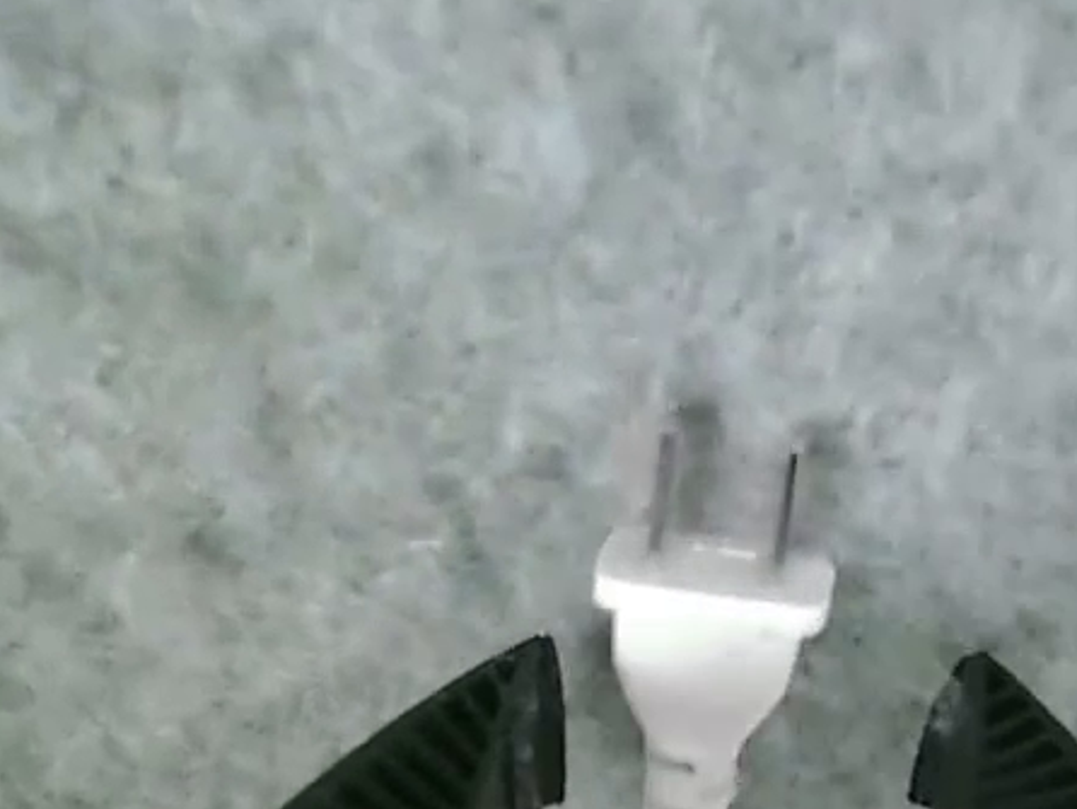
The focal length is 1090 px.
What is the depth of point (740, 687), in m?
0.132
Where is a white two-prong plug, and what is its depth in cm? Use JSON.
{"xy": [713, 612], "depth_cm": 12.8}
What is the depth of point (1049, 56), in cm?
10.6
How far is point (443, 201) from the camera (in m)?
0.114
